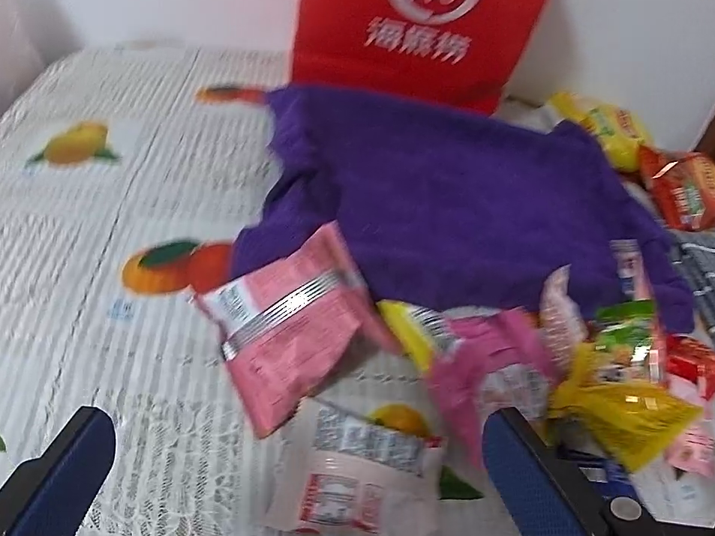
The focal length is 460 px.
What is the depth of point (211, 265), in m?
0.28
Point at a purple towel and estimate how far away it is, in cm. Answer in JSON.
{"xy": [450, 196], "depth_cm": 35.8}
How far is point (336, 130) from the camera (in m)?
0.38
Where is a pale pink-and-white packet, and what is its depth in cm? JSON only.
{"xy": [360, 484], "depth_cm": 19.3}
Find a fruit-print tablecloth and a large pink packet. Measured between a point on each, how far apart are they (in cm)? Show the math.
Fruit-print tablecloth: at (22, 241), depth ≈ 27.6 cm
Large pink packet: at (288, 327), depth ≈ 21.6 cm
Offset across the image ≈ 19.3 cm
Depth offset = 27.6 - 21.6 = 6.0 cm
Distance = √(offset across the image² + depth offset²) = √(19.3² + 6.0²) = 20.2 cm
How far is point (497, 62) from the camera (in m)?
0.39
